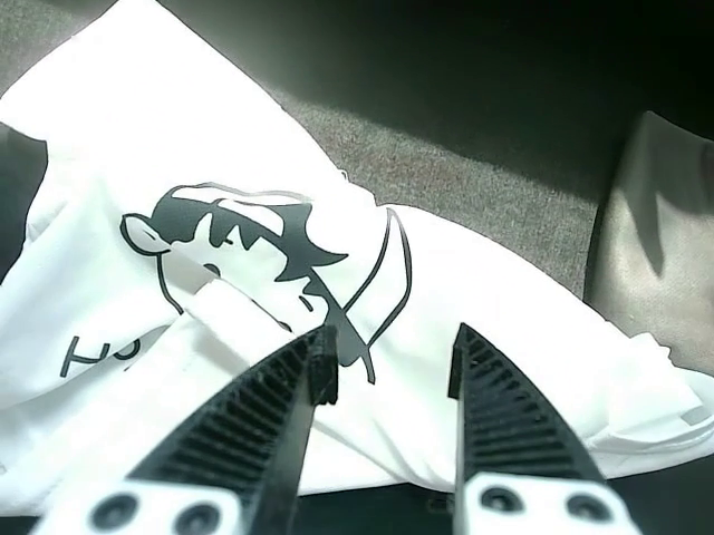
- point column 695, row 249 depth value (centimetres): 26.9
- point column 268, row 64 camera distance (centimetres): 28.9
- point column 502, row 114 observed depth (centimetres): 29.6
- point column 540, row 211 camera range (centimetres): 28.2
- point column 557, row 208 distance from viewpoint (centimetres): 28.3
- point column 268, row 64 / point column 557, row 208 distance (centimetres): 18.4
